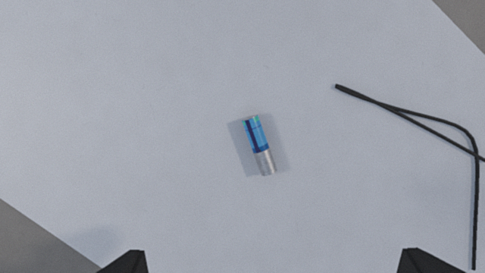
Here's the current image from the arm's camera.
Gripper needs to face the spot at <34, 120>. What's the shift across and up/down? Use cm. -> 18.5cm to the left, then 1.0cm up.
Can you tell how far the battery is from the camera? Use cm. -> Roughly 25.0cm.
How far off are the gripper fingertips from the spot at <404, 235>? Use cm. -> Roughly 20.9cm.
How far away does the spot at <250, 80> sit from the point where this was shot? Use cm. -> Roughly 25.4cm.
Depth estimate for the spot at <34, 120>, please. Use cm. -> Roughly 25.5cm.
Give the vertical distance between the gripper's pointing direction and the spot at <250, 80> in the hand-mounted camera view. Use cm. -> 4.0cm up.
